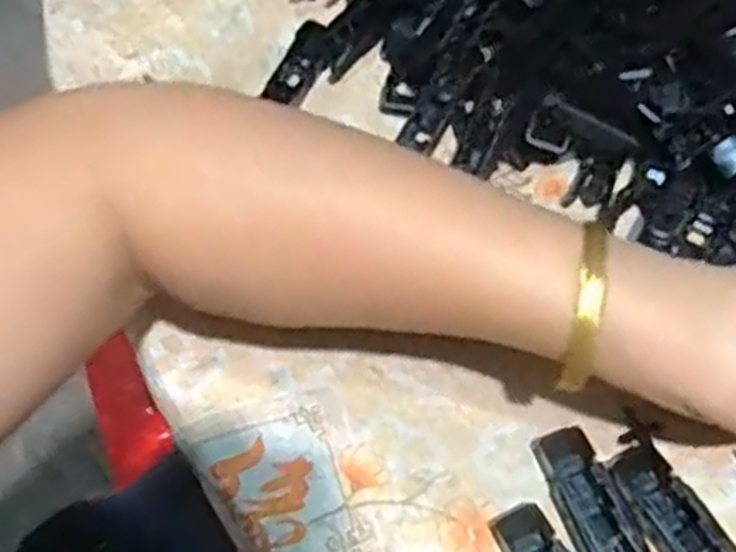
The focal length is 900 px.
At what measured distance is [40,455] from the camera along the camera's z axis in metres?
1.099

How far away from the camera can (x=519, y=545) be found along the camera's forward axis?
0.337 m

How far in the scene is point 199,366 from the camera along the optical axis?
0.372m

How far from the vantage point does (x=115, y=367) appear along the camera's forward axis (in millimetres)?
705

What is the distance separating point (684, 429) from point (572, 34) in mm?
179

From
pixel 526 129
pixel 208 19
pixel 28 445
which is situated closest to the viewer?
pixel 526 129

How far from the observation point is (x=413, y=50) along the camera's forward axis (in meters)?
0.428

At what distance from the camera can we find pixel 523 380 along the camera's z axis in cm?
37.2

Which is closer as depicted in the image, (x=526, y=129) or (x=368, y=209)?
(x=368, y=209)

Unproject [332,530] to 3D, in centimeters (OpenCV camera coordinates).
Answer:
(-1.4, 9.9, 34.3)

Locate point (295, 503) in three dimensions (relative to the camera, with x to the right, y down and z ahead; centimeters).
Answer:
(-2.8, 8.9, 34.8)

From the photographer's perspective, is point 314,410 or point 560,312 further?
point 314,410

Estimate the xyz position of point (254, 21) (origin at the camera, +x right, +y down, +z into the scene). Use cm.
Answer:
(-5.5, -12.3, 45.5)

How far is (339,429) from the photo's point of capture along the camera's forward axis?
361 mm

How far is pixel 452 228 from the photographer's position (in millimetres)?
293

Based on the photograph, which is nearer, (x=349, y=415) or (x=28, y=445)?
(x=349, y=415)

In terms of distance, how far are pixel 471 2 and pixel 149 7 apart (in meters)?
0.157

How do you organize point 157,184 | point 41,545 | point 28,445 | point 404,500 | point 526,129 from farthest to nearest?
point 28,445
point 41,545
point 526,129
point 404,500
point 157,184

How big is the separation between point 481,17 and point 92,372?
429mm

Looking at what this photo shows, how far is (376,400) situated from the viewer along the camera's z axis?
367mm

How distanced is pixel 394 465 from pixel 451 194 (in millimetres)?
118

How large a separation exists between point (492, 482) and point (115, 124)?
191 millimetres

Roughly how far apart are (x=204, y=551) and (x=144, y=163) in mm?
298
